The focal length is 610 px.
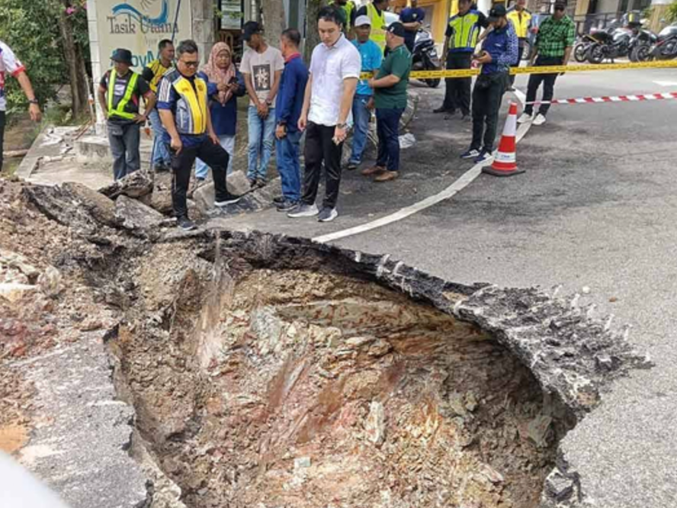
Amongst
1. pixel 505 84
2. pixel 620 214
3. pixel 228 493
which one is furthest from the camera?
pixel 505 84

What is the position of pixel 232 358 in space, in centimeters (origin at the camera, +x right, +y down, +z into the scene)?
(-85, 83, 478)

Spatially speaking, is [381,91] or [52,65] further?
[52,65]

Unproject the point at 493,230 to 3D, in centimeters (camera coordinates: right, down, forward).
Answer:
(138, -21, 550)

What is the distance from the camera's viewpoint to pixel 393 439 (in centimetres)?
469

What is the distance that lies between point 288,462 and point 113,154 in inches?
164

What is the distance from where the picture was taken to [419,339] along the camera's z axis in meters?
4.71

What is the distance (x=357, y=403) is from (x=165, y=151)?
408cm

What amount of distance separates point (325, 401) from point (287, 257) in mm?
1192

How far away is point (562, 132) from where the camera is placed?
927 cm

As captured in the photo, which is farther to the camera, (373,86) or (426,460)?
(373,86)

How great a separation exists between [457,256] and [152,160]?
13.7 feet

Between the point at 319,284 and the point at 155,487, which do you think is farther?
the point at 319,284

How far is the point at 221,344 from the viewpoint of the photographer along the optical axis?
4795 millimetres

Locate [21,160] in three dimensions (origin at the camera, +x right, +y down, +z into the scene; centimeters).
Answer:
(-619, -183, 1147)

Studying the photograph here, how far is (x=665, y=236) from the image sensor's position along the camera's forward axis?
5.34 m

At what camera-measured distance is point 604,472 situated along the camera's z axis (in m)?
2.76

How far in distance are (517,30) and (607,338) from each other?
8068 millimetres

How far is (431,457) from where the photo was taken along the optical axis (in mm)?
4497

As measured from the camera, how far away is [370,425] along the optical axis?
478cm

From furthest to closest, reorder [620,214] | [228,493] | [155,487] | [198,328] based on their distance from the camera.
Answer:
[620,214] > [198,328] > [228,493] > [155,487]

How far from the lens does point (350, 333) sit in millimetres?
4877

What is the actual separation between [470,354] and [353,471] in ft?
4.05
